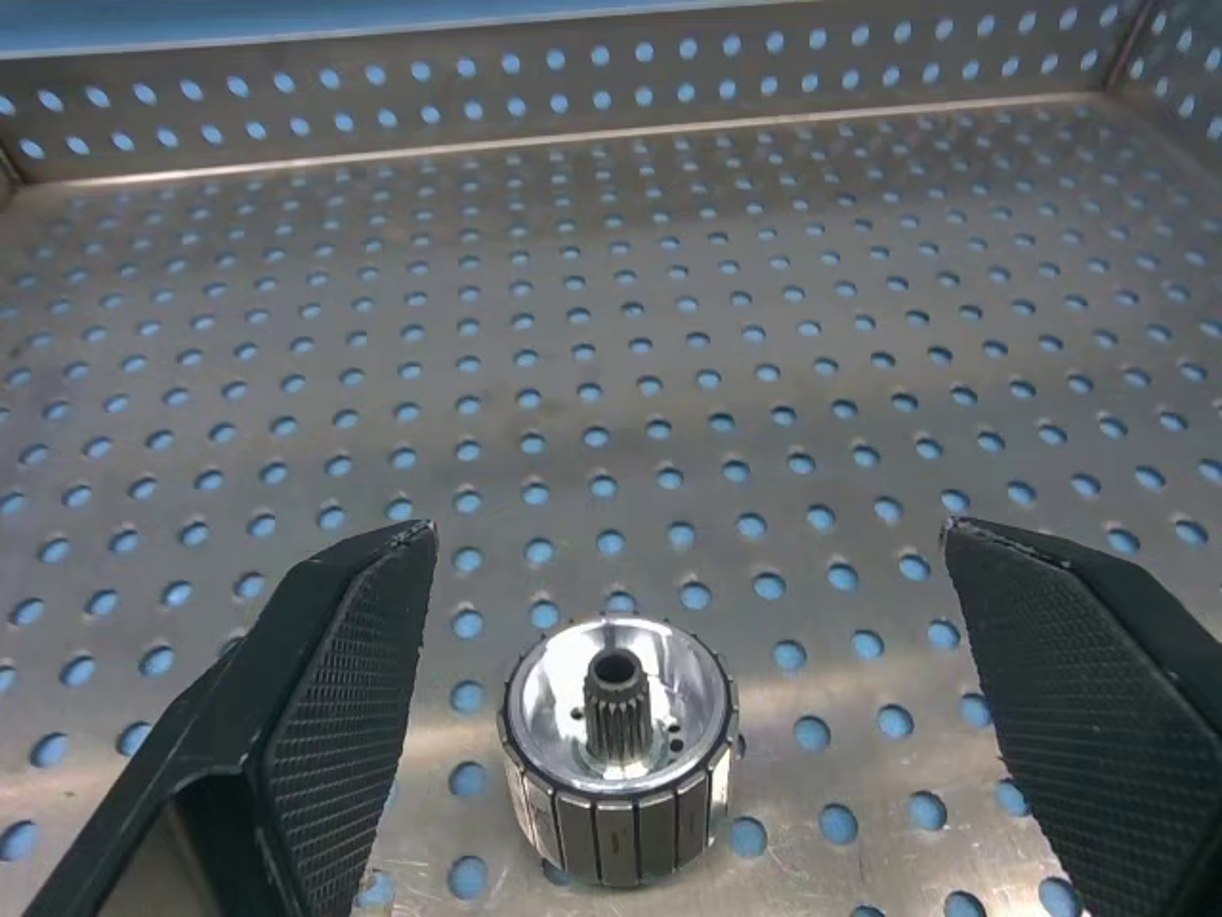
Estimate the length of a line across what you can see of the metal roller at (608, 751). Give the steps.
True size ≈ 4.6 cm
Edge pixels: (505, 751), (734, 751)
Size in pixels = 734 - 505 = 229 px
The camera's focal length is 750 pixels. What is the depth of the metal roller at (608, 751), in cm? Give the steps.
Depth = focal length · true size / size in pixels = 750 · 4.6 / 229 = 15.1 cm
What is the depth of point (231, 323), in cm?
28.7
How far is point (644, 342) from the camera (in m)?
0.279
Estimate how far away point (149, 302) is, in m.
0.295
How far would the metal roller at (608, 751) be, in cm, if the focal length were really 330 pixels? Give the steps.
Depth = focal length · true size / size in pixels = 330 · 4.6 / 229 = 6.6 cm
